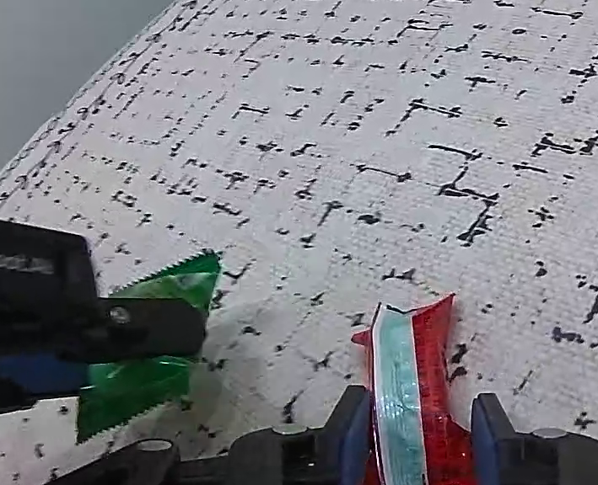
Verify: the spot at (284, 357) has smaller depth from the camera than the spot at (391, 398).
No.

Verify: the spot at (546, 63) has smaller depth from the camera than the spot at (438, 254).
No.

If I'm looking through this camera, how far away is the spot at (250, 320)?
Around 23.9 centimeters.

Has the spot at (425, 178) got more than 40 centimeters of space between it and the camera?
No.

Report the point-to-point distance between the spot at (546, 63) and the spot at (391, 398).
The distance is about 17.8 centimeters.

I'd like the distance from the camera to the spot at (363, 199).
24.7 centimeters, roughly.

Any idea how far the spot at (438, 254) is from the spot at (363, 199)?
The distance is about 4.7 centimeters.

